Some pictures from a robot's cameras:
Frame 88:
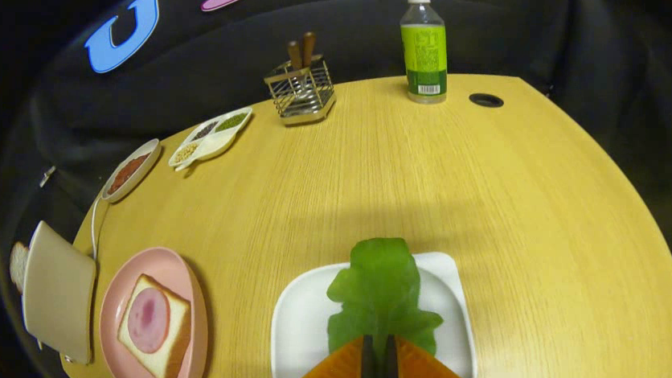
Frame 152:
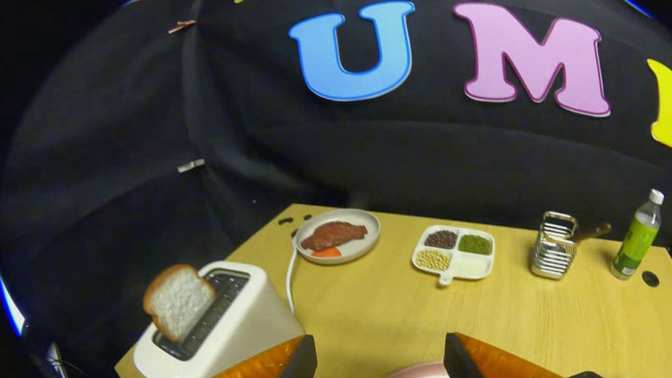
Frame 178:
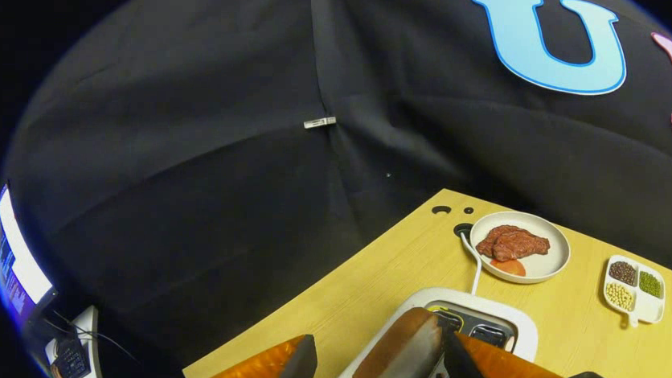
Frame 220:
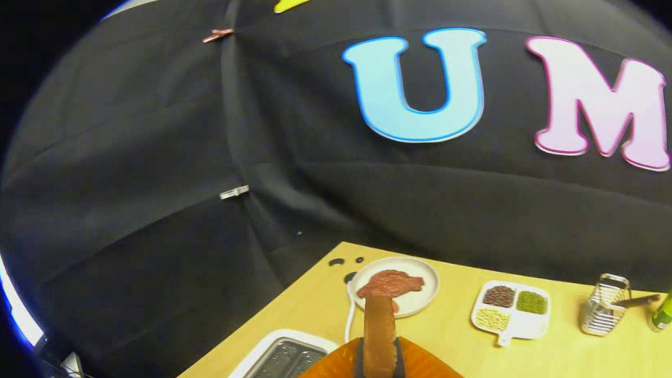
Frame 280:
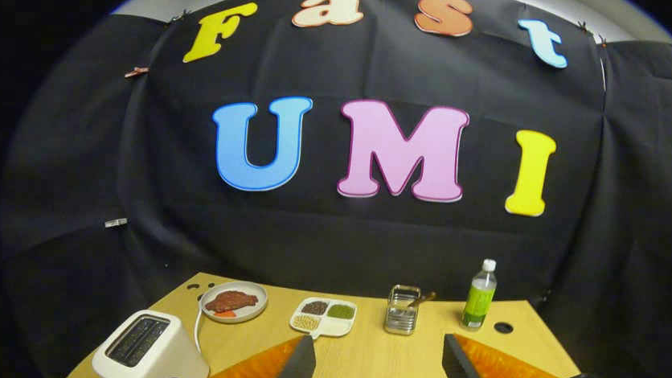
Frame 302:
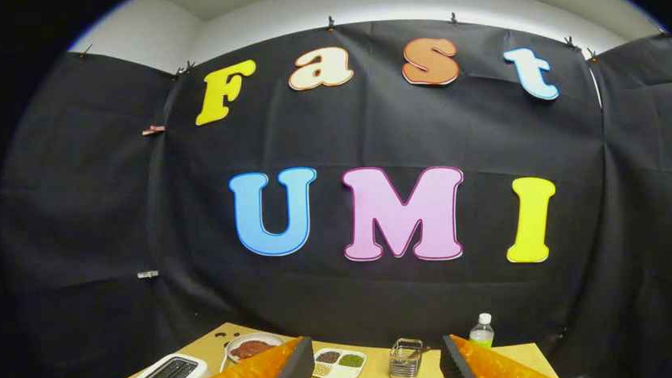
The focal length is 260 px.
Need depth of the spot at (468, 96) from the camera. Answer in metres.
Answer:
0.810m
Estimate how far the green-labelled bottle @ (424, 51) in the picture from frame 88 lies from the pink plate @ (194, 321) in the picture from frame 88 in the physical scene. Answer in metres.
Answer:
0.455m
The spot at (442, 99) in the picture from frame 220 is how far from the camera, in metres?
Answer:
0.545m
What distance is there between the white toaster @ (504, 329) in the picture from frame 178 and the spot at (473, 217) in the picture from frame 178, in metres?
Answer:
0.483m
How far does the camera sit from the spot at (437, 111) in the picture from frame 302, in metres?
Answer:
0.827m
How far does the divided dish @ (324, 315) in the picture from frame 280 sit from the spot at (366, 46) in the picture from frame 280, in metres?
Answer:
0.936m
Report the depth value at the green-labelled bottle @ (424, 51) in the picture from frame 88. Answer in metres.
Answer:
0.325m
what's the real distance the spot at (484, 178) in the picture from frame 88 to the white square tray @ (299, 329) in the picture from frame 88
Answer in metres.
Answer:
0.245m
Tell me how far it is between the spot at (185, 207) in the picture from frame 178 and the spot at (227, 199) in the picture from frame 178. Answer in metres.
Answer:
0.125m
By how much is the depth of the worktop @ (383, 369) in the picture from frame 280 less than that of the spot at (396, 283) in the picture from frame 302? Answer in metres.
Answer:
0.361m
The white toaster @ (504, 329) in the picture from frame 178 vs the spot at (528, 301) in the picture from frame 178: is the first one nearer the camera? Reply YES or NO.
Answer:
YES
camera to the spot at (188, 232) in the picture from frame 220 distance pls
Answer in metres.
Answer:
0.785m
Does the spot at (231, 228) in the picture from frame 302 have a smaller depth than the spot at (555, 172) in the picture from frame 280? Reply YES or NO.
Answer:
NO
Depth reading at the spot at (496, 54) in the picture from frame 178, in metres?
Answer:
0.453m
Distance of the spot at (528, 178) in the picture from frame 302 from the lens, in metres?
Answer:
0.722m
